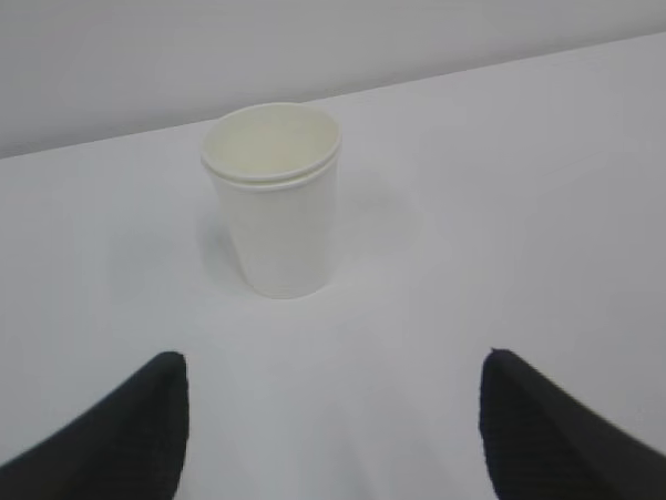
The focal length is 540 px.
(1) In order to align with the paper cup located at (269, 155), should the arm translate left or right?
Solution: left
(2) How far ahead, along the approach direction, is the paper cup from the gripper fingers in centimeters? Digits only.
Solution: 18.9
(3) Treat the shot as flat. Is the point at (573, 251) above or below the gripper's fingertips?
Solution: above
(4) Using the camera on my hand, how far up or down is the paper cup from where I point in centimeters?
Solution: up 1.4
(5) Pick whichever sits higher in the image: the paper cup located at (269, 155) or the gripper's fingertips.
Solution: the paper cup located at (269, 155)
